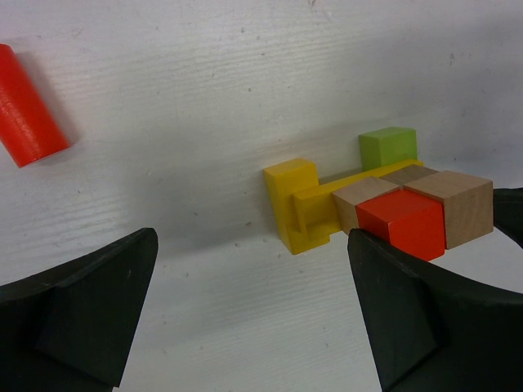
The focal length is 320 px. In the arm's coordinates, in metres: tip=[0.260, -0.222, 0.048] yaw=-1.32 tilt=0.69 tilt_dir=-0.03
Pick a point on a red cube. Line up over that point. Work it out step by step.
Red cube: pixel (405, 218)
Spot straight below the gripper: (233, 222)
Offset right in the image ≈ 0.060 m
Offset up in the image ≈ 0.020 m
Image right, in the arm's axes = (cos(yaw), sin(yaw)) = (cos(-1.32), sin(-1.32)) = (0.248, -0.969)
Image up, in the arm's axes = (-sin(yaw), cos(yaw)) = (0.969, 0.248)
Move = offset right × image right + offset up × image up = 0.060 × (0.248, -0.969) + 0.020 × (0.969, 0.248) = (0.034, -0.053) m
Goal = tip + move = (0.260, -0.222) + (0.034, -0.053) = (0.294, -0.275) m
Distance to move = √(0.034² + (-0.053)²) = 0.063 m
Lined up to begin with (within 0.02 m)? 0.063 ≥ 0.02, so no
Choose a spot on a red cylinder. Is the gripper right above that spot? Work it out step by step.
Red cylinder: pixel (31, 136)
Spot straight below the gripper: (233, 222)
Offset right in the image ≈ -0.096 m
Offset up in the image ≈ 0.052 m
Image right, in the arm's axes = (cos(yaw), sin(yaw)) = (cos(-1.32), sin(-1.32)) = (0.248, -0.969)
Image up, in the arm's axes = (-sin(yaw), cos(yaw)) = (0.969, 0.248)
Move = offset right × image right + offset up × image up = -0.096 × (0.248, -0.969) + 0.052 × (0.969, 0.248) = (0.027, 0.106) m
Goal = tip + move = (0.260, -0.222) + (0.027, 0.106) = (0.287, -0.116) m
Distance to move = √(0.027² + 0.106²) = 0.109 m
Lined up (within 0.02 m)? 0.109 ≥ 0.02, so no
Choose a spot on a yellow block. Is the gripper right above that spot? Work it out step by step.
Yellow block: pixel (319, 222)
Spot straight below the gripper: (233, 222)
Offset right in the image ≈ 0.042 m
Offset up in the image ≈ 0.007 m
Image right, in the arm's axes = (cos(yaw), sin(yaw)) = (cos(-1.32), sin(-1.32)) = (0.248, -0.969)
Image up, in the arm's axes = (-sin(yaw), cos(yaw)) = (0.969, 0.248)
Move = offset right × image right + offset up × image up = 0.042 × (0.248, -0.969) + 0.007 × (0.969, 0.248) = (0.017, -0.039) m
Goal = tip + move = (0.260, -0.222) + (0.017, -0.039) = (0.277, -0.261) m
Distance to move = √(0.017² + (-0.039)²) = 0.043 m
Lined up (within 0.02 m)? 0.043 ≥ 0.02, so no
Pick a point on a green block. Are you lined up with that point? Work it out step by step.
Green block: pixel (387, 146)
Spot straight below the gripper: (233, 222)
Offset right in the image ≈ 0.089 m
Offset up in the image ≈ 0.048 m
Image right, in the arm's axes = (cos(yaw), sin(yaw)) = (cos(-1.32), sin(-1.32)) = (0.248, -0.969)
Image up, in the arm's axes = (-sin(yaw), cos(yaw)) = (0.969, 0.248)
Move = offset right × image right + offset up × image up = 0.089 × (0.248, -0.969) + 0.048 × (0.969, 0.248) = (0.069, -0.074) m
Goal = tip + move = (0.260, -0.222) + (0.069, -0.074) = (0.329, -0.296) m
Distance to move = √(0.069² + (-0.074)²) = 0.101 m
Lined up (within 0.02 m)? 0.101 ≥ 0.02, so no
